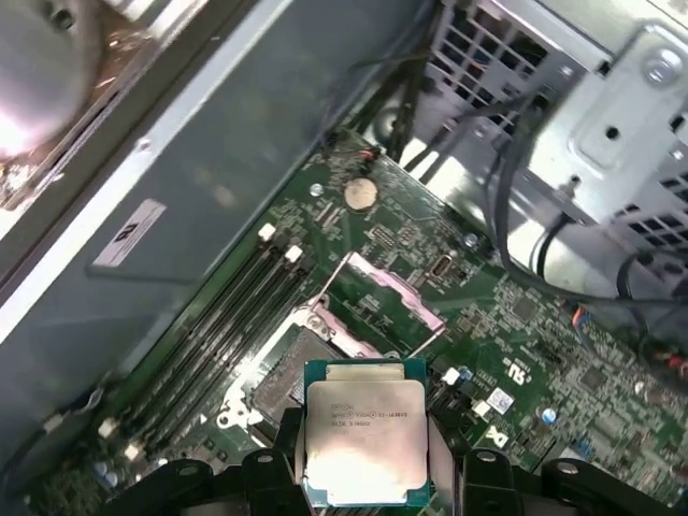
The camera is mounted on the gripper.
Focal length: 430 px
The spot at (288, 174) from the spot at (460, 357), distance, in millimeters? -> 154 mm.
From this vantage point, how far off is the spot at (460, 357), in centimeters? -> 26.0 cm.
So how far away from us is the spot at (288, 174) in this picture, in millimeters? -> 263 mm.
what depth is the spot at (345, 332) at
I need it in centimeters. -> 25.5 cm.
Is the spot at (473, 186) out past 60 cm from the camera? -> No.
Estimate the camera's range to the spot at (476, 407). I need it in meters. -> 0.237 m.
